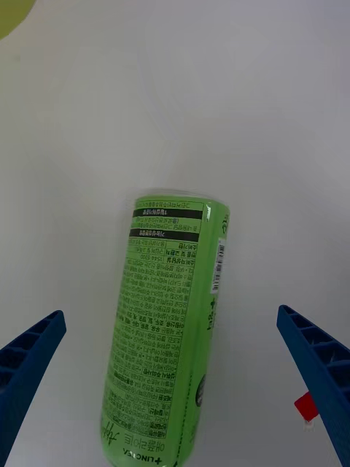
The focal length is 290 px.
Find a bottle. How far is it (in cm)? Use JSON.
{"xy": [172, 336], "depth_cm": 15.8}
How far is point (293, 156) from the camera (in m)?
0.224
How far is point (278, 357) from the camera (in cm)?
20.4
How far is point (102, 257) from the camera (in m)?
0.215
